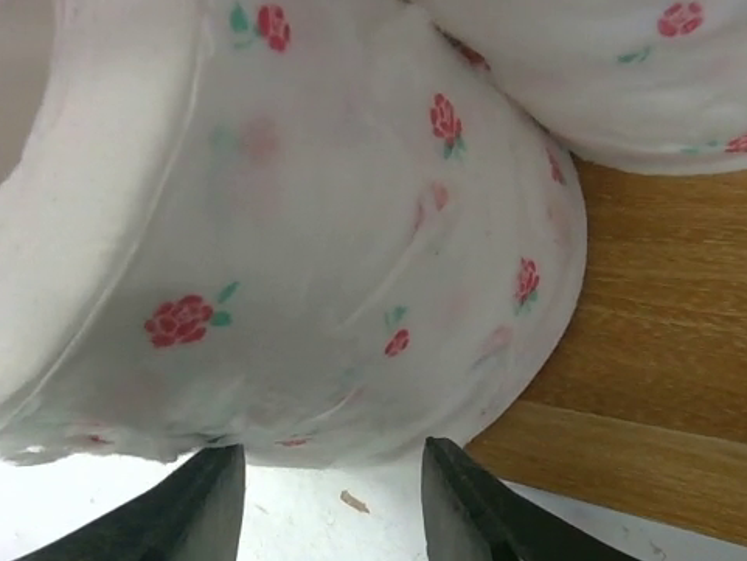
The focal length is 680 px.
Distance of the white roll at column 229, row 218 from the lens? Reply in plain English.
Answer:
About 9.0 centimeters.
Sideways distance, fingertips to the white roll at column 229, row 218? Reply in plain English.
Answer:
Estimate: 1.3 centimeters left.
